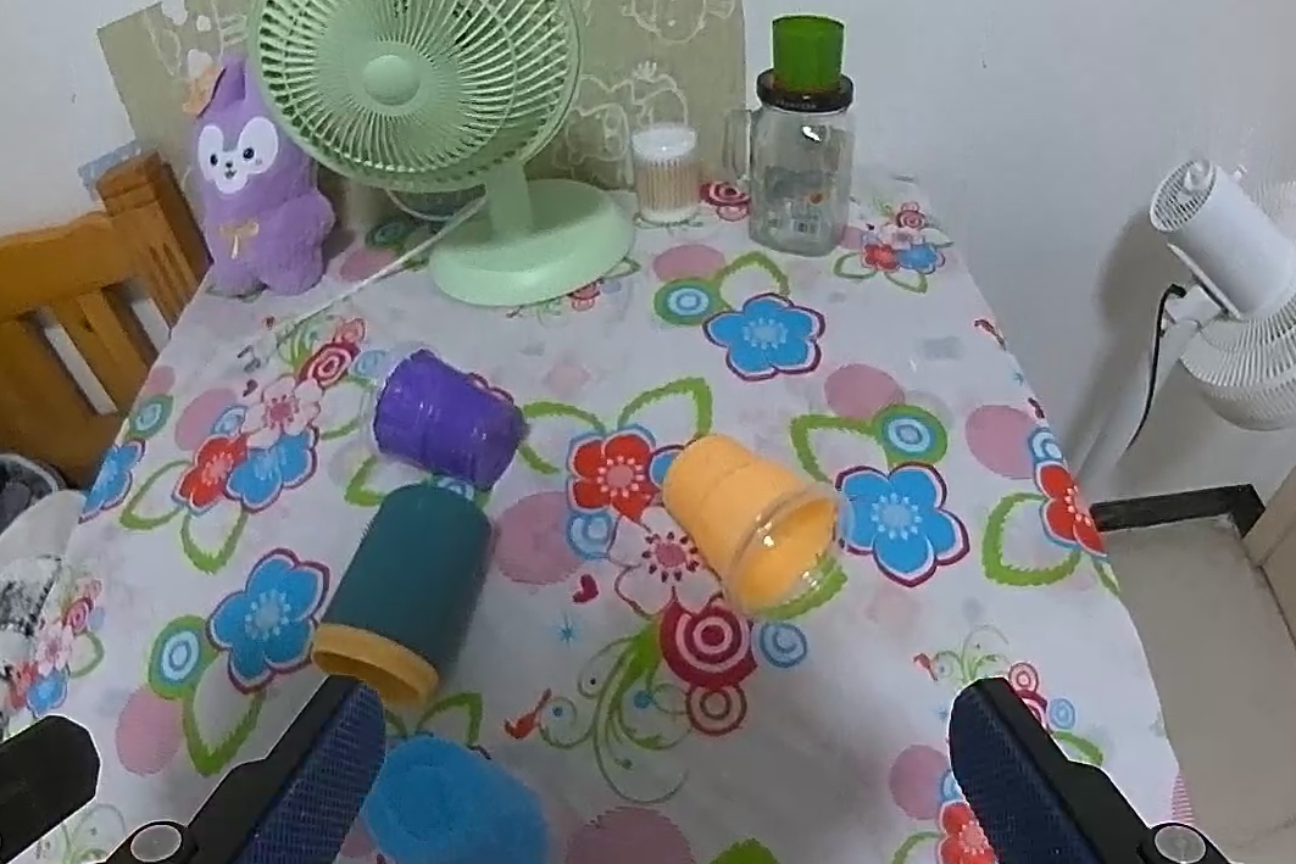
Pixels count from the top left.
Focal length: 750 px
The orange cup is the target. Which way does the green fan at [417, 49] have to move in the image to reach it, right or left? right
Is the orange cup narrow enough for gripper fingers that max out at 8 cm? yes
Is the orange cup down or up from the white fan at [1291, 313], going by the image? down
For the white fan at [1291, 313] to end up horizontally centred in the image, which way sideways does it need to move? left
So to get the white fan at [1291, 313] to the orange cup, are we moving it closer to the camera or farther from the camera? closer
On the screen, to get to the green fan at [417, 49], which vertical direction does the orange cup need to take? up
